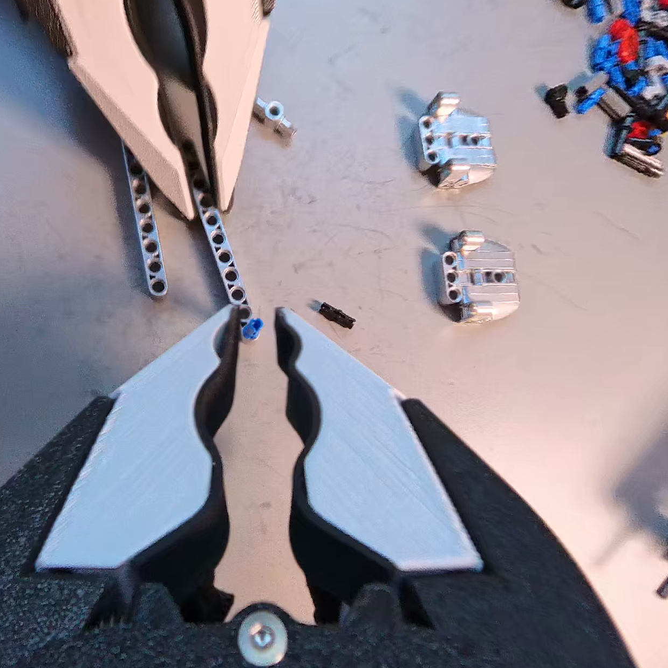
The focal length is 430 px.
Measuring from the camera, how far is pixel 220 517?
2.81 inches

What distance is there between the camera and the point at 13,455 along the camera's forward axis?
0.137 metres

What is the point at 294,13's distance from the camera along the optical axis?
21.4cm

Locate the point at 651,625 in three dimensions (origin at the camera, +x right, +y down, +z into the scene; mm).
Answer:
(139, 135, 216)

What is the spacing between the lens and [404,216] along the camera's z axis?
215 millimetres

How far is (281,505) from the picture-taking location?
168 millimetres

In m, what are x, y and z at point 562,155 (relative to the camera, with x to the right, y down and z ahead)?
(0.112, -0.089, 0.255)

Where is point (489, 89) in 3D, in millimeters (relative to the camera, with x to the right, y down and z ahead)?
(73, -121, 246)

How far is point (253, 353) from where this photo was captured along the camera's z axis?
0.579 ft

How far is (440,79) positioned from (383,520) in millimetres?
231

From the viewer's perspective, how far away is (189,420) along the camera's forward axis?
0.085 meters

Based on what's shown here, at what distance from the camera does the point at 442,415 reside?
0.201 metres

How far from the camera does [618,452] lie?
23.0 centimetres
